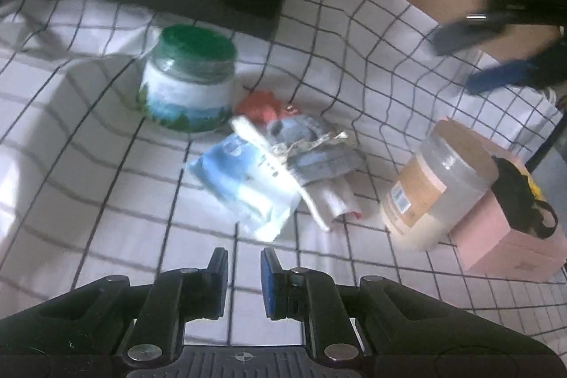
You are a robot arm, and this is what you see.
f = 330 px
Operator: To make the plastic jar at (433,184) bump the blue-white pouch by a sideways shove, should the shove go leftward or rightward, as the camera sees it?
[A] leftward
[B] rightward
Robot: [A] leftward
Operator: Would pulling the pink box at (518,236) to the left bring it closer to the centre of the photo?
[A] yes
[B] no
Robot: [A] yes
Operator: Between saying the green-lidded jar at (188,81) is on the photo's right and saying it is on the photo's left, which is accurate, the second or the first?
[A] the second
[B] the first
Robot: [A] the second
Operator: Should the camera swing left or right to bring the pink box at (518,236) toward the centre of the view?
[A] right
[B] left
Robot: [A] right
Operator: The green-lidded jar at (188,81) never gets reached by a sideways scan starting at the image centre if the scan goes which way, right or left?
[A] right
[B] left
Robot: [A] right
